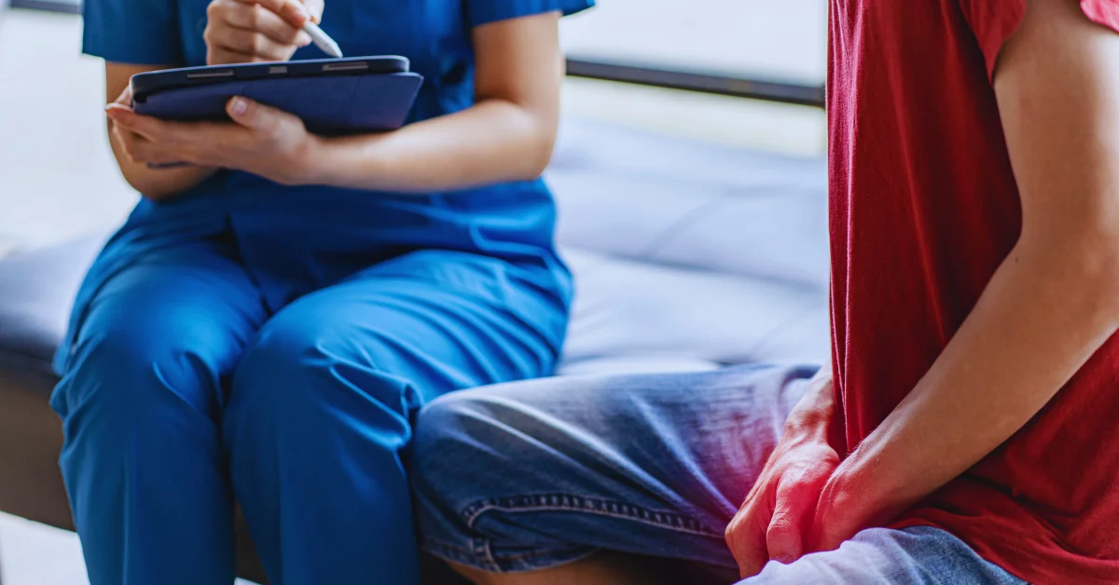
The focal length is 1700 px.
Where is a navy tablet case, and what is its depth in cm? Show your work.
Location: (290, 95)
Edge pixels: (133, 93), (413, 98)
Apparent size = √((413 - 133)² + (98 - 93)²) = 280 px
Real size ≈ 24.0 cm
Depth = focal length · real size / apparent size = 1700 · 24.0 / 280 = 145.7 cm
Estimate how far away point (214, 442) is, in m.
1.485
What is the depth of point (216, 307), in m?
1.553
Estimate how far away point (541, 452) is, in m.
1.425
